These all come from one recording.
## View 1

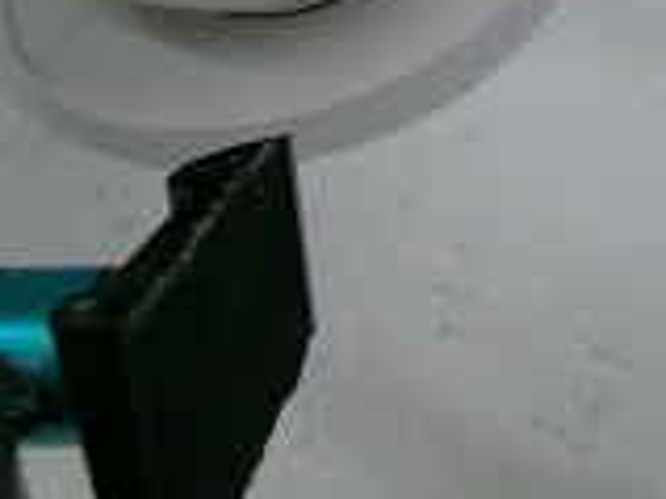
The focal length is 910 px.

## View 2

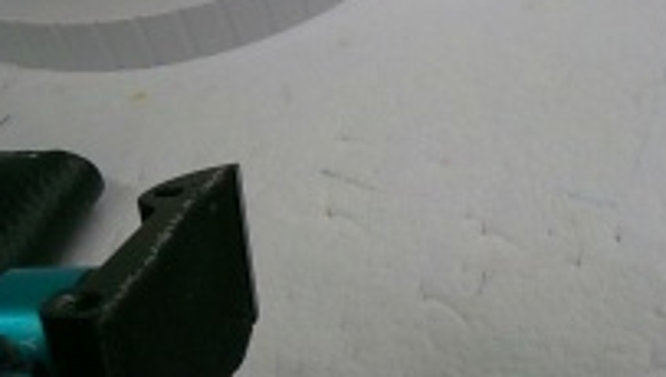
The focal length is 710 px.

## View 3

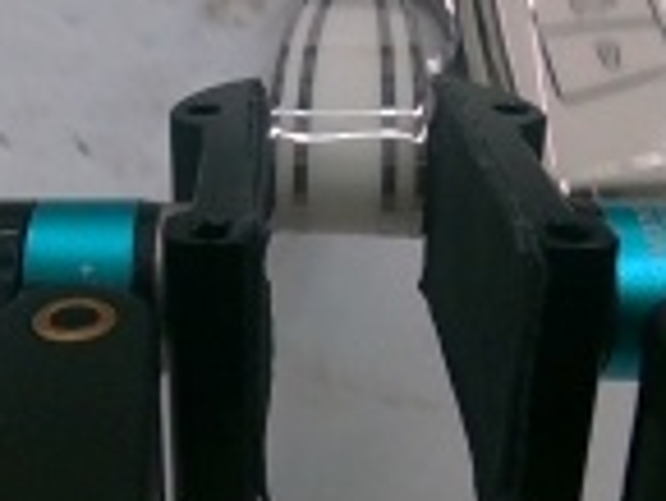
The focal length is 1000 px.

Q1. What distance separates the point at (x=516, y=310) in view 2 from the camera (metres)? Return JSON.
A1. {"estimate_m": 0.135}

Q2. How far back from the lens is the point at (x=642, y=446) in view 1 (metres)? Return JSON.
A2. {"estimate_m": 0.167}

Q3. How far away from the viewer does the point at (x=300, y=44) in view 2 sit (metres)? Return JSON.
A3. {"estimate_m": 0.193}

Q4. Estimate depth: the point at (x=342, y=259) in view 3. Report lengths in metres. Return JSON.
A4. {"estimate_m": 0.165}

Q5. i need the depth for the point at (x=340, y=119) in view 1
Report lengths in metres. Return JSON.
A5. {"estimate_m": 0.228}

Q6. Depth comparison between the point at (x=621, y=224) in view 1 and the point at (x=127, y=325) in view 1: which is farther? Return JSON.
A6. {"estimate": "point at (x=621, y=224) in view 1"}

